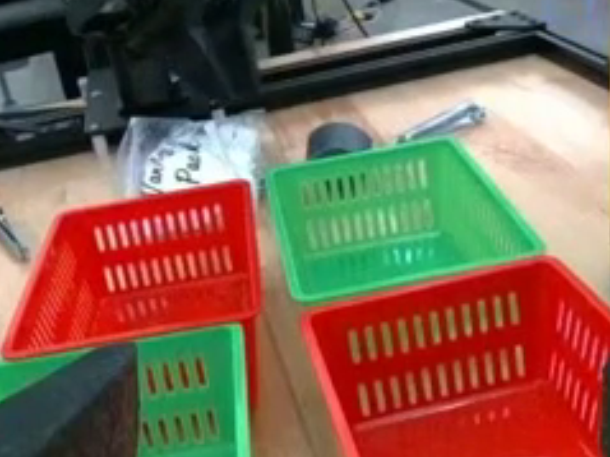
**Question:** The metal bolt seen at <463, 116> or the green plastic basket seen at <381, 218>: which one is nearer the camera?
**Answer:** That would be the green plastic basket.

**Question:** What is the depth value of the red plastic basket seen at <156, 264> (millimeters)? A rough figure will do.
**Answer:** About 489 millimetres.

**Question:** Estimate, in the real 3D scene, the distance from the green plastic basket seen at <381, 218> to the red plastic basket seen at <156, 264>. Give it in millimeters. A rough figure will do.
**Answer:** Estimated: 136 millimetres.

